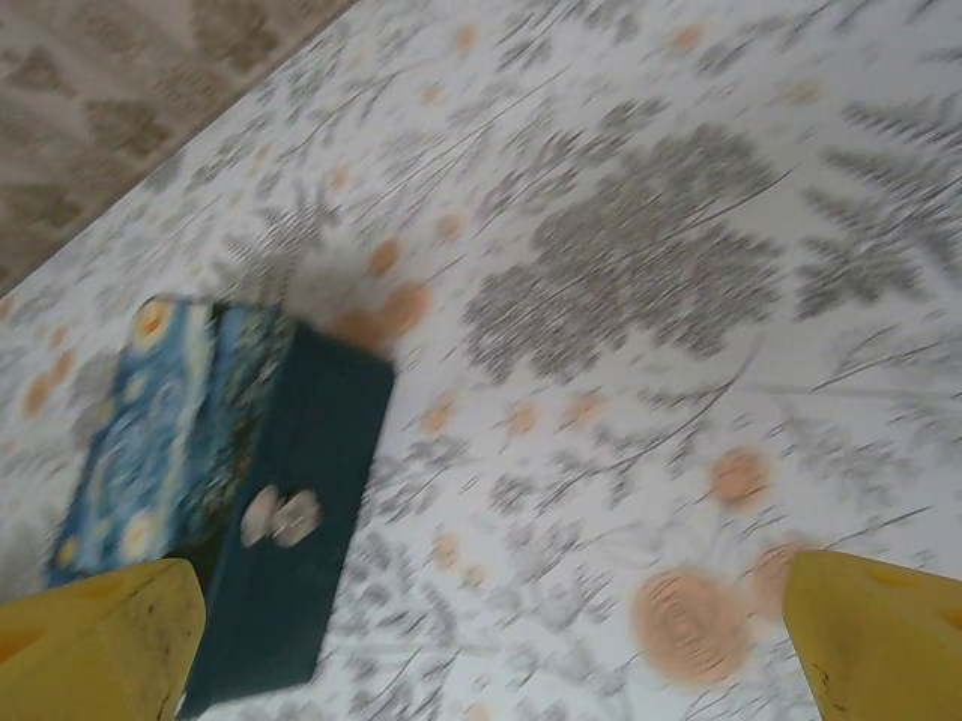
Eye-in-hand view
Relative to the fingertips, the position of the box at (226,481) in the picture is higher.
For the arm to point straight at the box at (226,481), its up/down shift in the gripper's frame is 0.074 m down.
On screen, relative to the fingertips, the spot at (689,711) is lower.
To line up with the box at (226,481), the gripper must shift left.
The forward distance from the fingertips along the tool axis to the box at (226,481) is 0.127 m.
